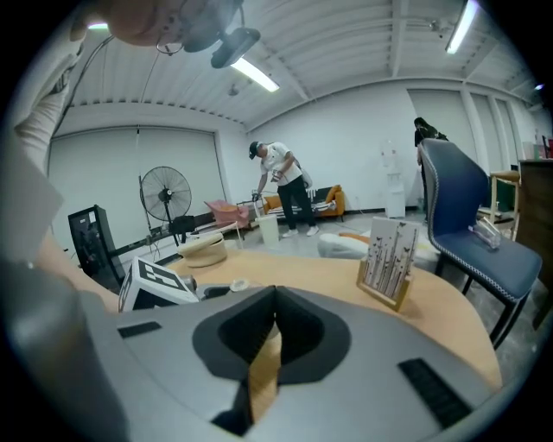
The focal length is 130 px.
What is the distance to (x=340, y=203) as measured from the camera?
2127mm

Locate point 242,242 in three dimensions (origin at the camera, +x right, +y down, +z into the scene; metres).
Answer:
(-0.637, 0.374, 2.259)

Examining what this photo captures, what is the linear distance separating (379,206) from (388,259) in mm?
2840

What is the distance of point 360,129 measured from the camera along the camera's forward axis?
2.027 m

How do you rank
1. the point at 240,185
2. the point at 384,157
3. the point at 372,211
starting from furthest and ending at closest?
the point at 240,185
the point at 372,211
the point at 384,157

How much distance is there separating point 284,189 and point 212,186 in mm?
1850

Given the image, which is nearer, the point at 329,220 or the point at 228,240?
the point at 228,240

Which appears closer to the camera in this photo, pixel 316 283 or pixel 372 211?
pixel 316 283

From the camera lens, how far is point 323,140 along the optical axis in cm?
248.1

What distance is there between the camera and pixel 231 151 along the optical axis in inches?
114.53

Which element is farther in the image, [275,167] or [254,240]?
[254,240]

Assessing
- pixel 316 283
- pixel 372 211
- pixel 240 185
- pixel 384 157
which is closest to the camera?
pixel 316 283

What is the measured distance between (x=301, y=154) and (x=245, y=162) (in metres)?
1.499

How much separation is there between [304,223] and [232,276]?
236.3 centimetres

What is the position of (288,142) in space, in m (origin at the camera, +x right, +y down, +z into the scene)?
(0.246, -1.912, 2.882)

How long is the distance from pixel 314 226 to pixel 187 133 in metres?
3.264

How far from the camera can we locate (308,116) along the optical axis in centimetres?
245.3

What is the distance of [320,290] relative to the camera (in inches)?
10.52

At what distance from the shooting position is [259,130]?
10.301ft

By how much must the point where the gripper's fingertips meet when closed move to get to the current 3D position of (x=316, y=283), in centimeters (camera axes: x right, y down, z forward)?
(10.1, 10.0, 18.7)

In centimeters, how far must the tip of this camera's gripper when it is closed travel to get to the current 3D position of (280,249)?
158.6

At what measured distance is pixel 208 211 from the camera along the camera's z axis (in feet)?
8.918

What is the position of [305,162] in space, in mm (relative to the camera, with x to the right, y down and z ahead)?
(635, -1361, 2836)

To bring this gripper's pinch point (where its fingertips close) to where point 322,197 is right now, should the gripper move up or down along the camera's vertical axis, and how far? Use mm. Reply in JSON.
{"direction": "up", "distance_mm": 587}

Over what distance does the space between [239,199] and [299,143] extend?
1.976 meters

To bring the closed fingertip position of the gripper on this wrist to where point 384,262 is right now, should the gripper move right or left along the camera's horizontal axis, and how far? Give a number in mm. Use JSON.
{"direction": "right", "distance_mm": 195}

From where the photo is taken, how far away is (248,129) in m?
3.144
